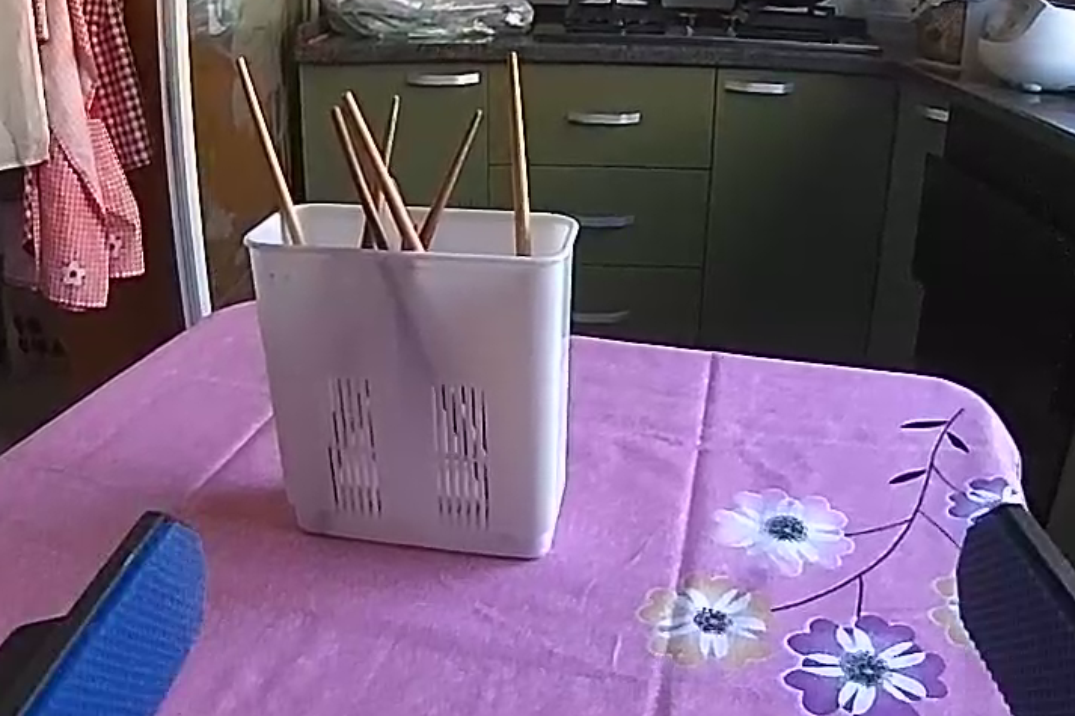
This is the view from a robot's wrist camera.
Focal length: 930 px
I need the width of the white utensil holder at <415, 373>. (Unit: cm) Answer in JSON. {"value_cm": 14.0}
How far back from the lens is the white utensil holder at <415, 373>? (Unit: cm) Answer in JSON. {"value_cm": 40.4}
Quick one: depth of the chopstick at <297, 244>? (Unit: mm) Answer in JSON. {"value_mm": 390}
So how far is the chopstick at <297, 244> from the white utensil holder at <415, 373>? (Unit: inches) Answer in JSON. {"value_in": 3.0}
